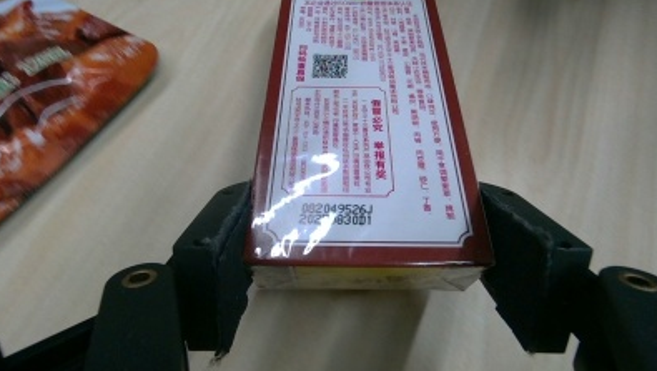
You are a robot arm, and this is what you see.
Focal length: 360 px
From where the picture was taken, point x=50, y=245 is about 11.7 centimetres away.
Depth-wise, of the snack bag at x=45, y=110 and the red box at x=365, y=135, the nearer is the red box.
Measured from the camera, the closer of point x=355, y=320 and point x=320, y=188 is point x=320, y=188.
Point x=27, y=267 lies at roughly 11.4 centimetres from the camera.
Between the snack bag at x=45, y=110 and the red box at x=365, y=135, the distance is 11.8 centimetres.
From the lens, point x=596, y=30 is about 17.7 centimetres away.
